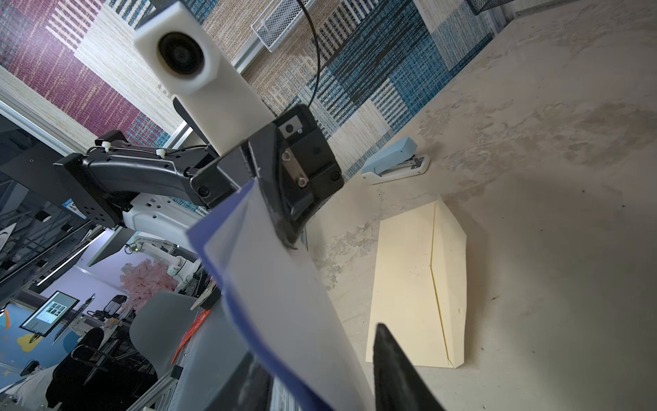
To put the light blue stapler at the gaping tan envelope, which way in the frame must it move? Answer with up or down. Answer: down
Moving the light blue stapler so it sits at the gaping tan envelope: farther from the camera, or closer to the camera? Answer: closer
Please indicate whether the gaping tan envelope is to the right or left of the gripper jaws in the image. Answer: right
is the robot hand on the right or left of the light blue stapler in this shot? Answer: left
